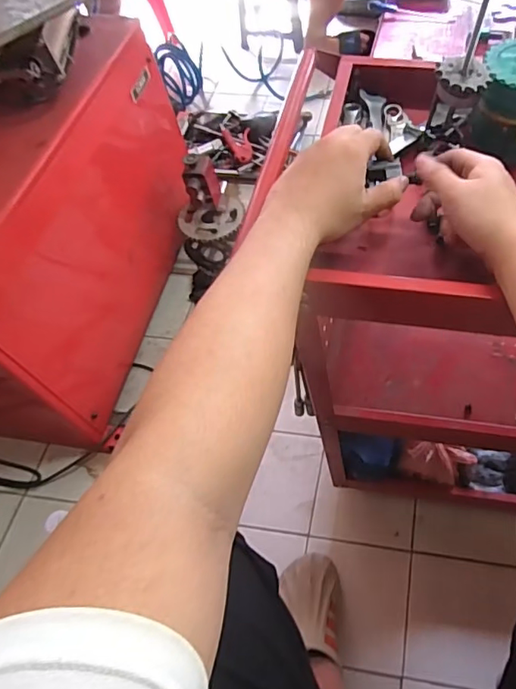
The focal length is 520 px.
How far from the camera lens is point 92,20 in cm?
123.3

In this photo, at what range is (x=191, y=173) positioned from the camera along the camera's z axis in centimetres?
129.2

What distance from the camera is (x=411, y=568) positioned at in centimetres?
97.2

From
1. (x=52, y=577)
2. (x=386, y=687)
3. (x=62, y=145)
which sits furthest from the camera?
(x=62, y=145)

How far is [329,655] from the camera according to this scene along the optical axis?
85.3 centimetres

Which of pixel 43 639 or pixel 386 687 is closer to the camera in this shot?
pixel 43 639

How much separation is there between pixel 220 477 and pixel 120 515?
4.9cm

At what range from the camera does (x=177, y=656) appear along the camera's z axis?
0.702 feet

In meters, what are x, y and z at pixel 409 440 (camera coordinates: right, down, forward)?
(0.284, 0.174, 0.918)

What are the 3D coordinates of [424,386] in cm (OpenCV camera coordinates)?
(25.9, 6.3, 75.6)

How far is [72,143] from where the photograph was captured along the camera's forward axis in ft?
3.323

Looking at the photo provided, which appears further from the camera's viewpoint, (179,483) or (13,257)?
(13,257)

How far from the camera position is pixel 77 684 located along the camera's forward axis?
19.5cm

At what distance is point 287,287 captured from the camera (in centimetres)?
37.0

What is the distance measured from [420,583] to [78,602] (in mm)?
907

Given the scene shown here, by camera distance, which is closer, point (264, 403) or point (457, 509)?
point (264, 403)

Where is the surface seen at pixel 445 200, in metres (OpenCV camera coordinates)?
(0.165, -0.125, 0.422)

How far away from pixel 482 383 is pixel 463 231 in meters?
0.386

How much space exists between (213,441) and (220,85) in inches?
82.04

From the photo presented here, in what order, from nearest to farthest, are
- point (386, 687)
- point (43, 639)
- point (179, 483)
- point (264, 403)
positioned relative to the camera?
point (43, 639) < point (179, 483) < point (264, 403) < point (386, 687)

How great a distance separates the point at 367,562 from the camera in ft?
3.257

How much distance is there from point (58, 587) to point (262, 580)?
0.390 meters

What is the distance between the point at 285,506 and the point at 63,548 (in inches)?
36.09
